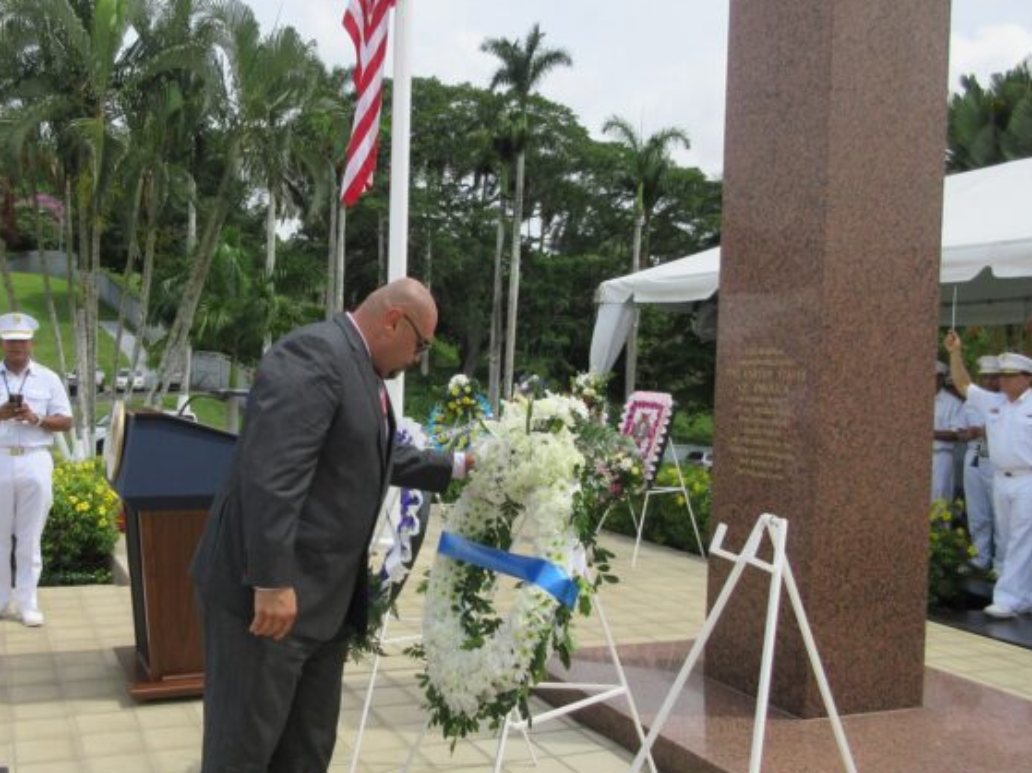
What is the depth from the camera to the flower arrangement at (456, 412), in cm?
350.2
